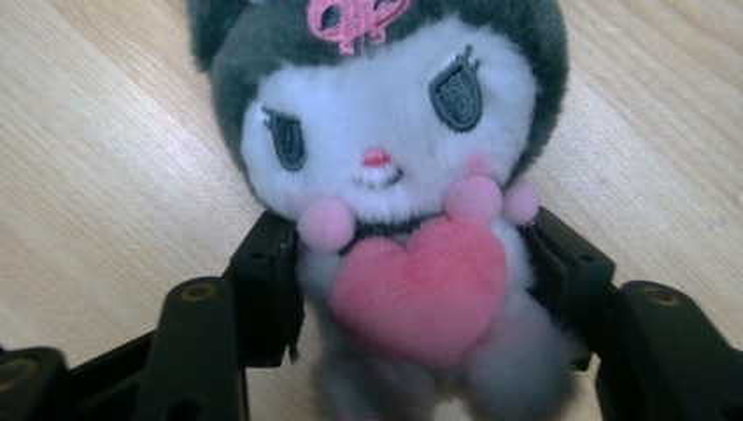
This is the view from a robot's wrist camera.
Determine whether the pink heart is narrower than 2.8 inches. yes
